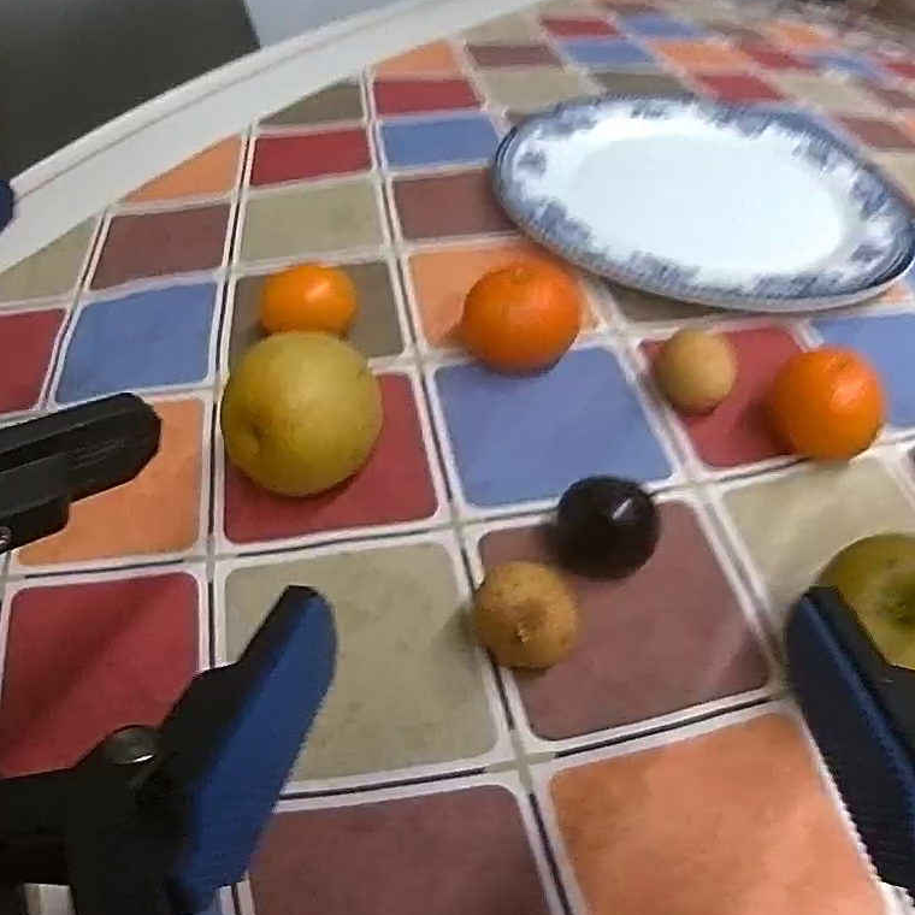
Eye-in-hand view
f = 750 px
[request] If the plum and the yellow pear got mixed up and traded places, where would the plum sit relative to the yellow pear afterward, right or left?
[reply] left
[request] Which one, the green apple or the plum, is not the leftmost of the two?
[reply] the green apple
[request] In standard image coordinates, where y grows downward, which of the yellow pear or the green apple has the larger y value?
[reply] the green apple
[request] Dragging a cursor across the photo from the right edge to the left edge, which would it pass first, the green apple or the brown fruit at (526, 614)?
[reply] the green apple
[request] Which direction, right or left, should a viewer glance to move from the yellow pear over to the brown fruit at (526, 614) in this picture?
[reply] right
